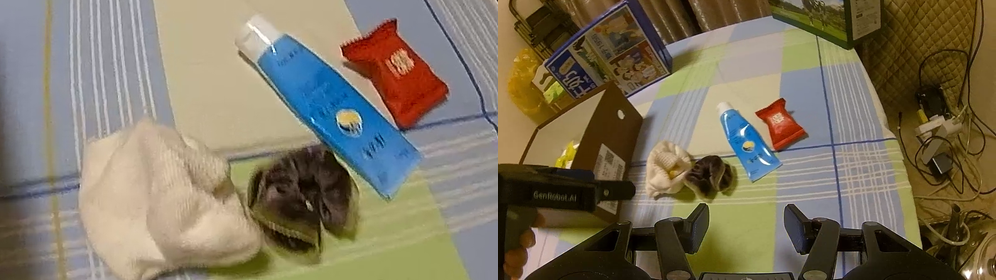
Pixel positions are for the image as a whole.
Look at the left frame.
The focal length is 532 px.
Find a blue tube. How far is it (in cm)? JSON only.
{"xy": [327, 106], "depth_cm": 32.8}
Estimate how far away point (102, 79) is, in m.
0.34
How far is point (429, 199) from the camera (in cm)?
31.1
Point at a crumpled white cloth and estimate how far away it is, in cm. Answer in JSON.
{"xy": [160, 220], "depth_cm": 24.4}
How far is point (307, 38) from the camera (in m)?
0.37
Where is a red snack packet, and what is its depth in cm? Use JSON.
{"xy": [394, 75], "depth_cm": 33.2}
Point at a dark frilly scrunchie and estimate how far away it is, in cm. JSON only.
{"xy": [302, 199], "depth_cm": 27.0}
